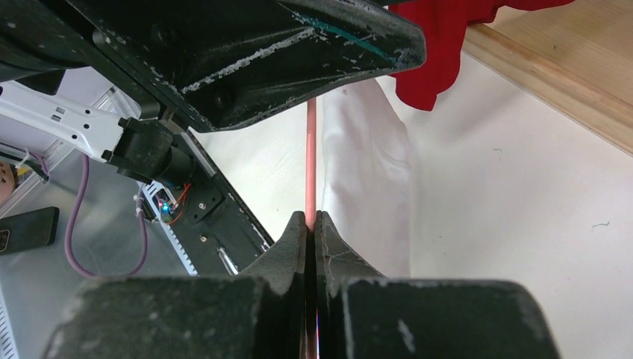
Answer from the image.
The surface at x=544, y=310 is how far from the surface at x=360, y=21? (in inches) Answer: Looks like 15.8 inches.
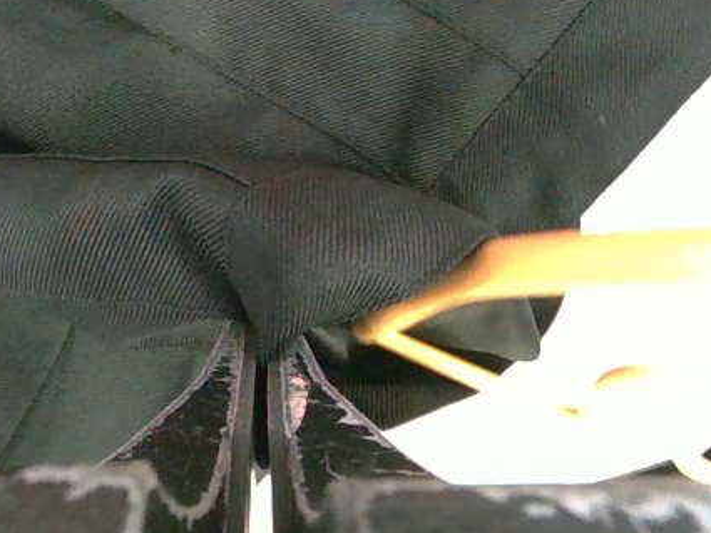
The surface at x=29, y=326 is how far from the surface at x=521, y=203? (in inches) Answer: Looks like 5.8 inches.
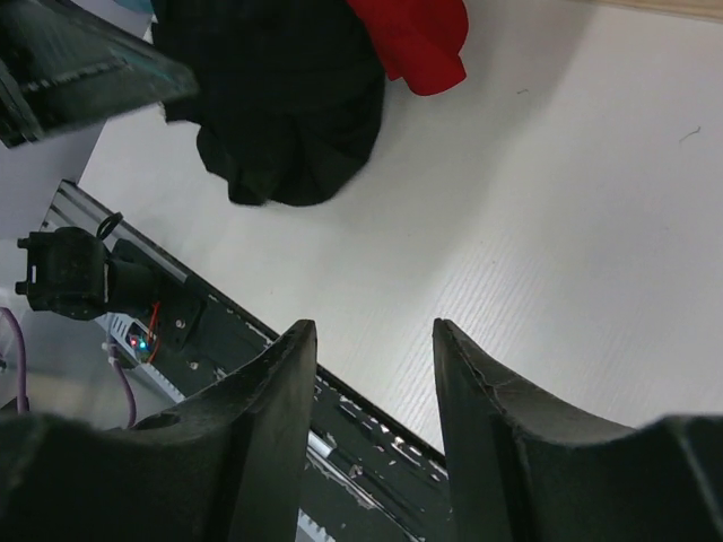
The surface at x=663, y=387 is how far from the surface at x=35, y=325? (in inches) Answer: Looks like 32.3 inches.
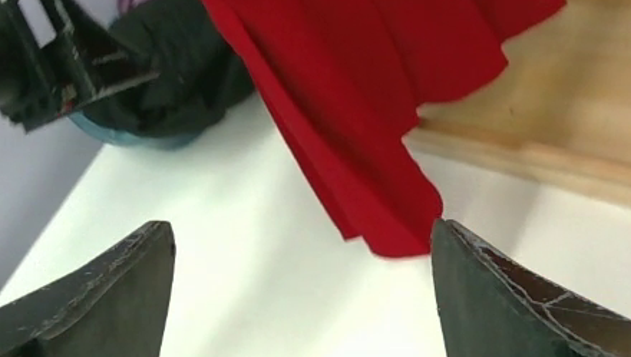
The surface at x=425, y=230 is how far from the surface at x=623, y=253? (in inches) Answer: Looks like 6.9 inches.
